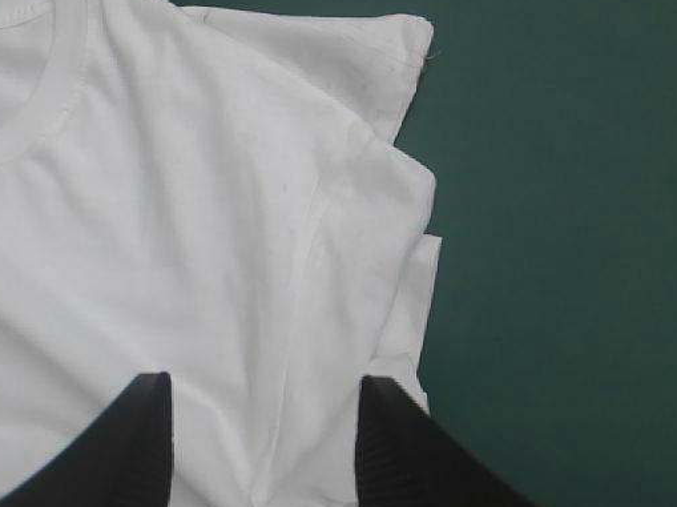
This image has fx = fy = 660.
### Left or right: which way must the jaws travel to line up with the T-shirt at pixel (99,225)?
Left

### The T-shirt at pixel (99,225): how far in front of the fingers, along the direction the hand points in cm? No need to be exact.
About 23cm

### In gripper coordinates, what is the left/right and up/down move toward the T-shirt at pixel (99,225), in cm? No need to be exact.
Left by 9cm and down by 4cm

